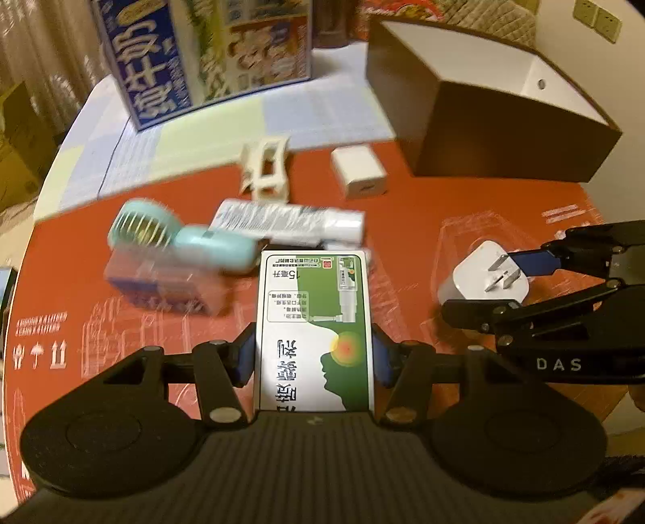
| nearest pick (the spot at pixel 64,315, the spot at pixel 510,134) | the spot at pixel 64,315 |
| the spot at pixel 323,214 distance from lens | 25 cm |
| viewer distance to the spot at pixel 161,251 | 19 cm |
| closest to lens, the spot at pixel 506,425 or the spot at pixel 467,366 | the spot at pixel 506,425 |
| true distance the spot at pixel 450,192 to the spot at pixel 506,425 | 29 cm |
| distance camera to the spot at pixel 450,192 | 30 cm |
